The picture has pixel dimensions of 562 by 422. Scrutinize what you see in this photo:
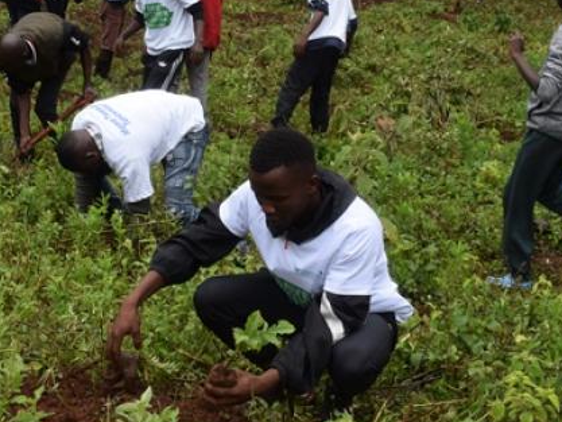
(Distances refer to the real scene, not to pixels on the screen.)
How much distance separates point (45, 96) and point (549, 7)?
400 inches

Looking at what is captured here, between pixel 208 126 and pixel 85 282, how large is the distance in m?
1.58

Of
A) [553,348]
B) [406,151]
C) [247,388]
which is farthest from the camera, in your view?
[406,151]

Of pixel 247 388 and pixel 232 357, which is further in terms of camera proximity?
pixel 232 357

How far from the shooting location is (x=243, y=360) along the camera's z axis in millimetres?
4002

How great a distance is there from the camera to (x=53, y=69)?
665 centimetres

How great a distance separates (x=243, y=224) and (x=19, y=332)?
1046mm

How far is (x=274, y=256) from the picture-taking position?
11.7 ft

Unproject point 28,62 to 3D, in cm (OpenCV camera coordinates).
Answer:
(-155, -91, 629)

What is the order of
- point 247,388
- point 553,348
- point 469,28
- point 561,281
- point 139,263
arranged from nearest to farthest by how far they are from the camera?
point 247,388
point 553,348
point 139,263
point 561,281
point 469,28

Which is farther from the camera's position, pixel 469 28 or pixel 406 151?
pixel 469 28

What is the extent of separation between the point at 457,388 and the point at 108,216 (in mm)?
2471

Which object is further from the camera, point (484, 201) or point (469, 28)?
point (469, 28)

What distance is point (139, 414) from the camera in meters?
2.85

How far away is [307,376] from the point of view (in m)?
3.27

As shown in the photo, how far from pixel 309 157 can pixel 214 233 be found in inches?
20.4

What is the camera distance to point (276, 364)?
3.23 m

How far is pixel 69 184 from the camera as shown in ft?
19.5

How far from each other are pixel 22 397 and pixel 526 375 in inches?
64.7

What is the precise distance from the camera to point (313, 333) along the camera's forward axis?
332cm

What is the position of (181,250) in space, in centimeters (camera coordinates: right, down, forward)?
(-35, 14, 358)

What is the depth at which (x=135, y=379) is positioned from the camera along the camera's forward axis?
146 inches

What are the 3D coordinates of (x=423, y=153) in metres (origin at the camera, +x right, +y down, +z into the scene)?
(1.02, -0.41, 7.30)
